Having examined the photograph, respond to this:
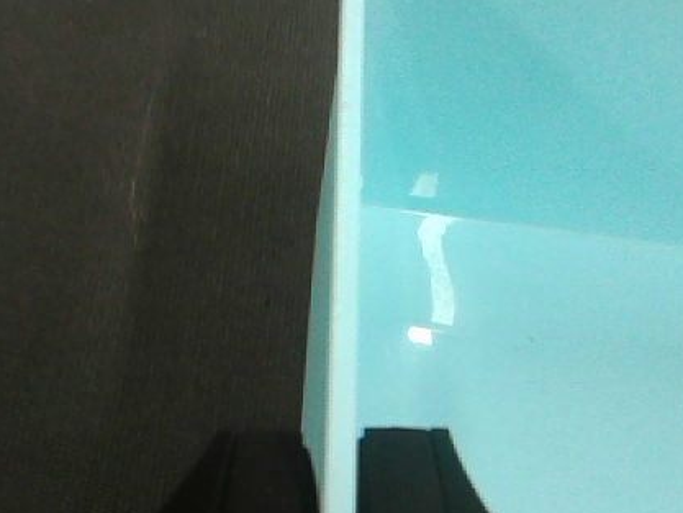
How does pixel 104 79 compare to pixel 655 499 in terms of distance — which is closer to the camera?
pixel 655 499

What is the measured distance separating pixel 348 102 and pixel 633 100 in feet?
0.36

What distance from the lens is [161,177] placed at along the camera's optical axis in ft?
0.98

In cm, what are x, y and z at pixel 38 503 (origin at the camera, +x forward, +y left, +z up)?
(24.4, 9.2, -7.5)

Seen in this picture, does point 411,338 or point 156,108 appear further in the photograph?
point 156,108

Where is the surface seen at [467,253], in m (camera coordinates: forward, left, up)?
(0.250, -0.038, 0.001)

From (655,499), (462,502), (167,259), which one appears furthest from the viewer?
(167,259)

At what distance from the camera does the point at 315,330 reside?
0.17m

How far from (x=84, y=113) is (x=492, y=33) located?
17.0cm

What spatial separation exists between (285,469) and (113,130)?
0.24 meters

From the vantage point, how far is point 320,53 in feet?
1.08

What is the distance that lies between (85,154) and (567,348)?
0.18m

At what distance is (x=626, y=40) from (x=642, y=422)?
10.6 cm

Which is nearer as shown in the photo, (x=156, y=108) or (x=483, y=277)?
(x=483, y=277)

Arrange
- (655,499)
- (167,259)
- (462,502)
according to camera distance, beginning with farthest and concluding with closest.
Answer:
1. (167,259)
2. (655,499)
3. (462,502)

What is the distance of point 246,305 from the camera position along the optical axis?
0.28m

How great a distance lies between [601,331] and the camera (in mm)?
242

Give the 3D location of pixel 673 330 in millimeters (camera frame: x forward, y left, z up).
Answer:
(245, -98, -22)

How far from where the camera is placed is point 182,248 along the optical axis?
288 mm

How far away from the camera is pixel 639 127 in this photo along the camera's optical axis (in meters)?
0.23

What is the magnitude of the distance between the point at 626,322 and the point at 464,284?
0.159 ft

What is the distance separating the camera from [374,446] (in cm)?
10.0

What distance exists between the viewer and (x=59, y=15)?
0.32m
